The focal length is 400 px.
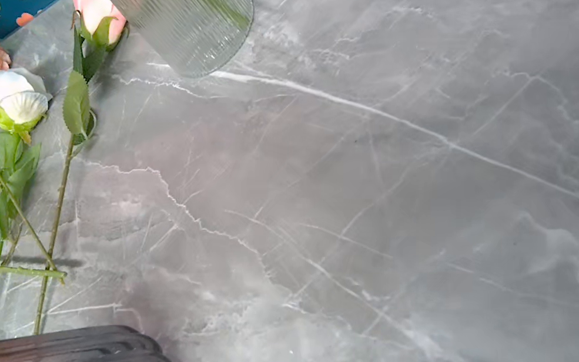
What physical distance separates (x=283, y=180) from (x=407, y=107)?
0.084 m

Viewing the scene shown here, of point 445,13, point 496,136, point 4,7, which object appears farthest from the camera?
point 4,7

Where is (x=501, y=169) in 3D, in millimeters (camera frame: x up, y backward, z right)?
(5, -226, 103)

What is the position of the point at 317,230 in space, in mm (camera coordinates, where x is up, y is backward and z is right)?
(-28, -250, 15)

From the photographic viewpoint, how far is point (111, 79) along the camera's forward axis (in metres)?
0.380

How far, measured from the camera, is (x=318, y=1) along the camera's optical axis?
30.6 cm

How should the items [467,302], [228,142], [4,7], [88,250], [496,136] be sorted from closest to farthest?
[467,302], [496,136], [228,142], [88,250], [4,7]

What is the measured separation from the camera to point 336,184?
0.255 meters

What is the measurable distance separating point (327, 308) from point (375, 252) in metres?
0.040

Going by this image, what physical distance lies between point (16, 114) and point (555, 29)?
443 mm

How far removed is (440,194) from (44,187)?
36.1 centimetres

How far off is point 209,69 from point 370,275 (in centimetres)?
19.9

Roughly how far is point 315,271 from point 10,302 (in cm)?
30.7

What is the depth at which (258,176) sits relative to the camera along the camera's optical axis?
0.278m

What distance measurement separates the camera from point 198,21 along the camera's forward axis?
29.6cm

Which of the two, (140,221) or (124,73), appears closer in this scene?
(140,221)

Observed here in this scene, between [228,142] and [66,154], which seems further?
[66,154]

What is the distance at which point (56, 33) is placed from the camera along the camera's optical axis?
0.446m

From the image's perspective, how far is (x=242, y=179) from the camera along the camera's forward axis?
28.2 cm

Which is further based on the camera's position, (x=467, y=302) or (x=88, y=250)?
(x=88, y=250)

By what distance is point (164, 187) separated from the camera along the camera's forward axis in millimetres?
308

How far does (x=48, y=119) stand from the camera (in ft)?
1.327

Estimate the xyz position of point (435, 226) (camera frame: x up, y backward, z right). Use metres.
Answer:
(-0.023, -0.228, 0.074)
